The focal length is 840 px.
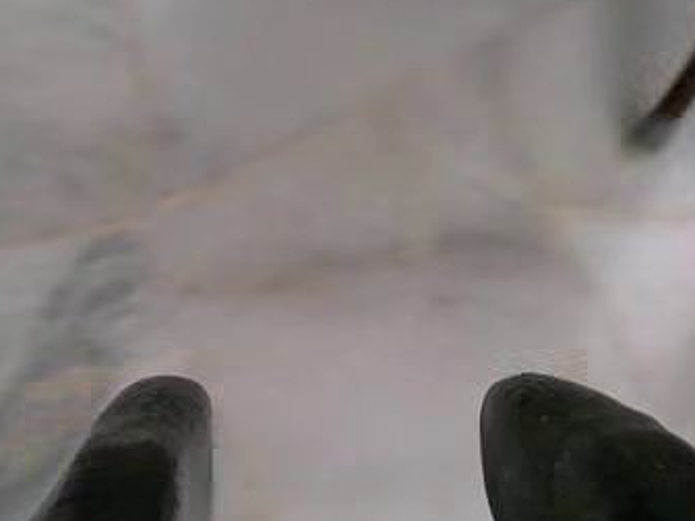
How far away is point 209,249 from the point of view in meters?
0.682

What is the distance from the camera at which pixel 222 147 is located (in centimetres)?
69.9

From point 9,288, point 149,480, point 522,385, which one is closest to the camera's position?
point 149,480

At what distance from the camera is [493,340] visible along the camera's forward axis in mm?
706

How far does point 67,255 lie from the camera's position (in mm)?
666

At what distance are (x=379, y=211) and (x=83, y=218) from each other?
0.244 meters

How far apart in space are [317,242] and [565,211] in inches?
8.28

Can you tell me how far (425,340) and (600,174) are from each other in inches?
8.16

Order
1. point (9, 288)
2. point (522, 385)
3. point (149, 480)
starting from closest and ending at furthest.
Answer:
point (149, 480) < point (522, 385) < point (9, 288)

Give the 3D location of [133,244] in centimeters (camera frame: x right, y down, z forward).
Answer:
(-17.6, -1.3, 67.4)

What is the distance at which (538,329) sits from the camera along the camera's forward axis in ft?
2.348

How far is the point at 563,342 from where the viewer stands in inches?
28.22

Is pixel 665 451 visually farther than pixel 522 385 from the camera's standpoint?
No

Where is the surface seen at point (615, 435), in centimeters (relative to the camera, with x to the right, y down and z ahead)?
(2.4, 1.6, 7.9)

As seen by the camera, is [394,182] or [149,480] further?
[394,182]

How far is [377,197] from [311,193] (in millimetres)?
56

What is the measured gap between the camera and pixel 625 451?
7.6cm

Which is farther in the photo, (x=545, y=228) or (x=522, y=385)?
(x=545, y=228)

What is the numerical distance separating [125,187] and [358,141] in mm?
199

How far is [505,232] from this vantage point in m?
0.730

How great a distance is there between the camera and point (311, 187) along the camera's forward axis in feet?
2.323

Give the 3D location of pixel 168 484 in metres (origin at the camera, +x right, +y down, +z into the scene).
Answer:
(-0.015, 0.019, 0.067)
